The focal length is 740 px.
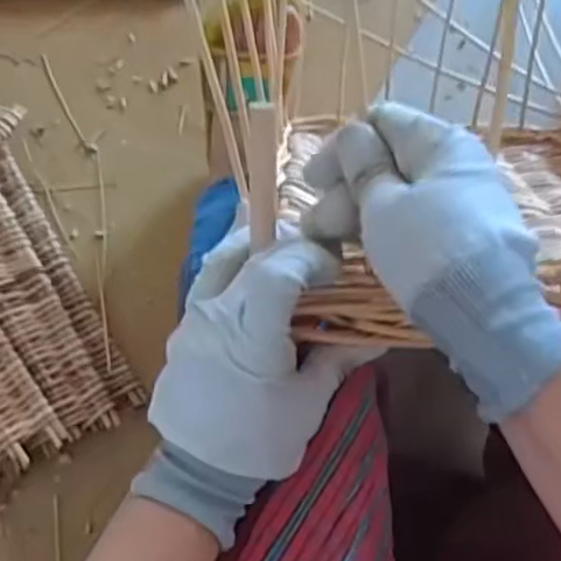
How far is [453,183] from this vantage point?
0.329 m

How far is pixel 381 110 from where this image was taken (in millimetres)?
368

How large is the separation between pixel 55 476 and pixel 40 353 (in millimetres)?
131

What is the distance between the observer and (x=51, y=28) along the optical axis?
93.1 cm

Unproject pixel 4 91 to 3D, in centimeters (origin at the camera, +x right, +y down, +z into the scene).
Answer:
(-34.1, -23.1, 89.7)

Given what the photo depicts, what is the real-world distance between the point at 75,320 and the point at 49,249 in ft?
0.309

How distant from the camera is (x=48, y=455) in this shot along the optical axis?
2.461 feet

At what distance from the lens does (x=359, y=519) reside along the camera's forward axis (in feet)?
1.338

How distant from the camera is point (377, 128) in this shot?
36.6cm

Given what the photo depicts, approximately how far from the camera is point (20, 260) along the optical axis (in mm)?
800

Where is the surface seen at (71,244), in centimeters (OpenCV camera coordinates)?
(-24.3, -4.1, 84.0)

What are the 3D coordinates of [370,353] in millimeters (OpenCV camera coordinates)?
(49, 42, 411)

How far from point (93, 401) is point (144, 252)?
18.8cm

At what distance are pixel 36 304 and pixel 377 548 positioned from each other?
1.667 feet

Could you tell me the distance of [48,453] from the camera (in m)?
0.750

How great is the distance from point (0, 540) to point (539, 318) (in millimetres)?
638

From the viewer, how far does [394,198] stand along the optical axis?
1.082 ft
